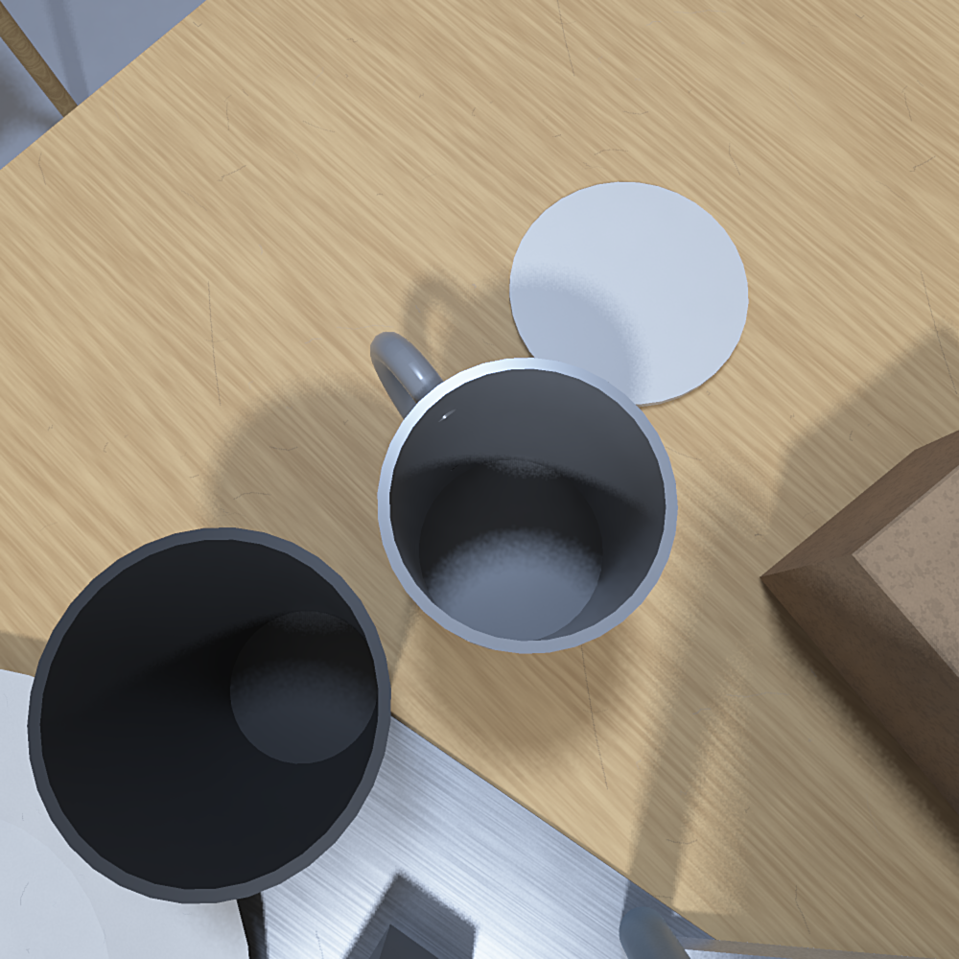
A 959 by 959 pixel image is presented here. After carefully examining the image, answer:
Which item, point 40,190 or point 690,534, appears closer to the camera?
point 690,534

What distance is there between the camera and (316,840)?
183mm

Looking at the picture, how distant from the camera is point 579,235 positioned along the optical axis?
0.330 meters

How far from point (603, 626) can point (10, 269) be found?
0.946 feet

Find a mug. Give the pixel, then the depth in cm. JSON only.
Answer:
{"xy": [521, 499], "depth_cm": 30.7}

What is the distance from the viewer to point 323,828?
0.623 ft

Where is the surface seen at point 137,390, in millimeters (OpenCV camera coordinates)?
(-136, -35, 320)

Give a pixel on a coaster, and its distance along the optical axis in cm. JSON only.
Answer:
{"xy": [630, 290], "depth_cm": 32.5}

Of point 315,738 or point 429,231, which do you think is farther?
point 429,231

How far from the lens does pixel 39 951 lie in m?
0.273

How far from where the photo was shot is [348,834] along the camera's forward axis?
28.4 cm

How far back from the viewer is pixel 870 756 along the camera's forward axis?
0.292m

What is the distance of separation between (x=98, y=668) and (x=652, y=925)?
0.622 feet

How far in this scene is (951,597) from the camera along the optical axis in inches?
8.90

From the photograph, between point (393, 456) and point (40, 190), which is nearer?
point (393, 456)

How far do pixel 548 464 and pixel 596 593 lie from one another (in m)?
0.052

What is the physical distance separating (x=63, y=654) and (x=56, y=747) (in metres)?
0.022

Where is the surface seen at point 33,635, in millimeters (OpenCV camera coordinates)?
(-167, 58, 300)

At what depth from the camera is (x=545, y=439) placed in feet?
0.897
